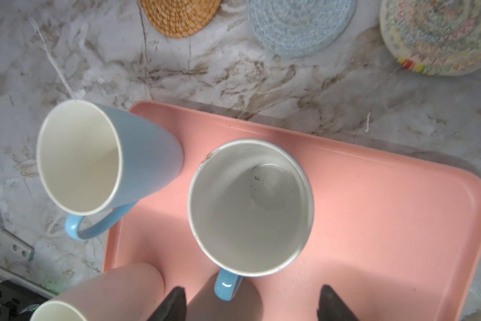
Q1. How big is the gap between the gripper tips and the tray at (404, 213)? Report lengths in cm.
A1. Distance is 18.5 centimeters.

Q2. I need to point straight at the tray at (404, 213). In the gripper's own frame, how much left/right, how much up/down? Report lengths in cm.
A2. Move the gripper 14.7 centimeters right and 3.8 centimeters down.

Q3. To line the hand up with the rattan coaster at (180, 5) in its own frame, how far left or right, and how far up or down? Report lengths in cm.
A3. Move 7.8 centimeters left and 13.5 centimeters up.

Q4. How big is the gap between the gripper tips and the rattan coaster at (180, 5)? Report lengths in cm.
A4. Distance is 28.7 centimeters.

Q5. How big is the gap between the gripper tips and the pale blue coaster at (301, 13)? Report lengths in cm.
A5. Distance is 23.8 centimeters.

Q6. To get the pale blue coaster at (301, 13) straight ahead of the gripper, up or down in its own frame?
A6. The gripper should go up.

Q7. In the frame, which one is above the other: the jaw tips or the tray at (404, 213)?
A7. The tray at (404, 213) appears above the jaw tips in the frame.

